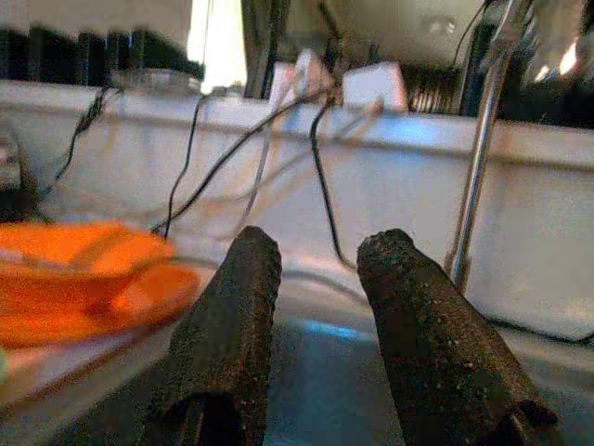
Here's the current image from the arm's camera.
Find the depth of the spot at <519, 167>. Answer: 15.9 in.
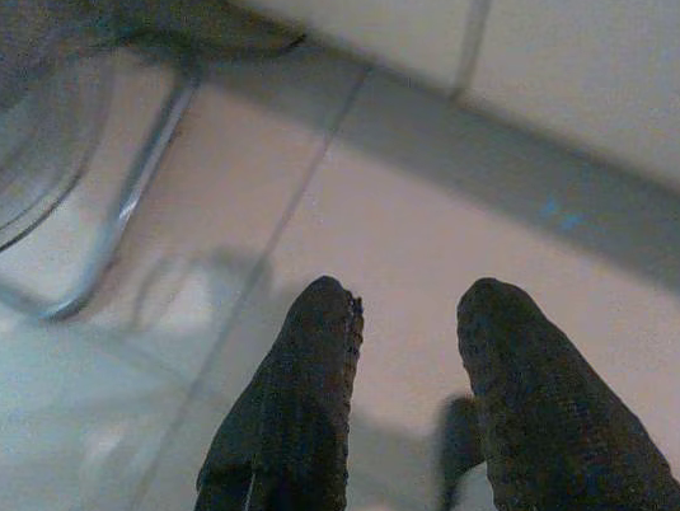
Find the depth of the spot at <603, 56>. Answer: 17.8 in.
